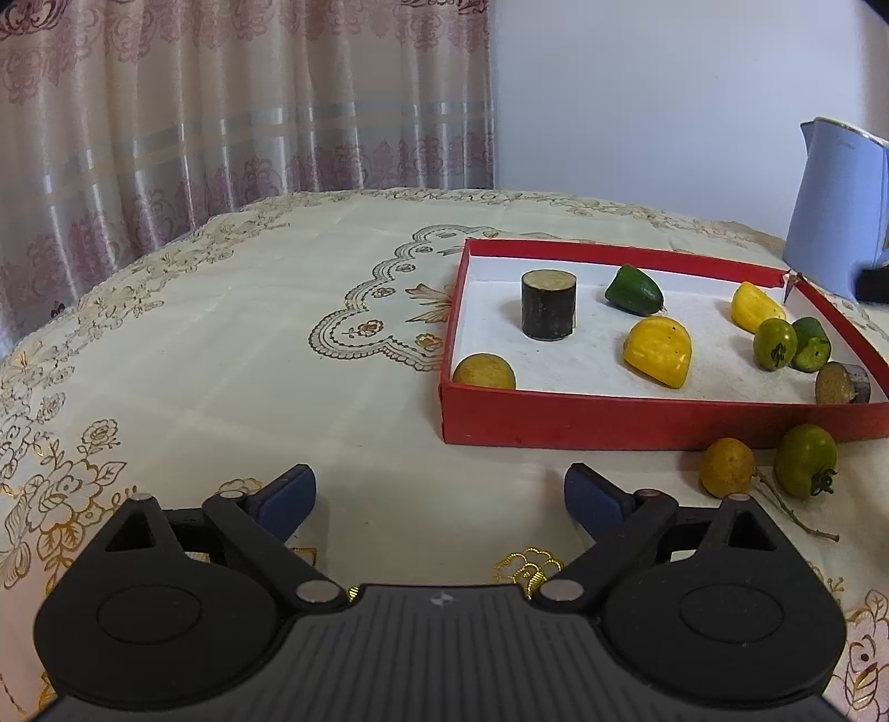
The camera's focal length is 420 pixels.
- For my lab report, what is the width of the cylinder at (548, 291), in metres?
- around 0.032 m
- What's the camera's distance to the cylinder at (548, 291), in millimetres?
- around 228 mm
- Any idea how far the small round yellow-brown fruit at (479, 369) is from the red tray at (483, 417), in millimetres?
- around 23 mm
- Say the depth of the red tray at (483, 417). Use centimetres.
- around 17.0 cm
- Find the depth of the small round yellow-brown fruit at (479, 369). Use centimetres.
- around 18.2 cm
